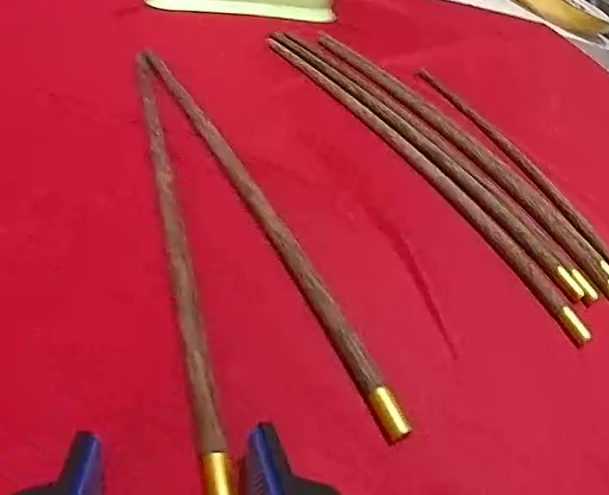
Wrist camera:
lens-to-surface at (131, 318) distance (mm): 153
Euclidean distance the surface at (152, 18) to the surface at (282, 198) (mm): 208
the surface at (152, 18)/the surface at (247, 198) farther from lens: surface at (152, 18)
measured depth of the surface at (562, 359) (mm): 184
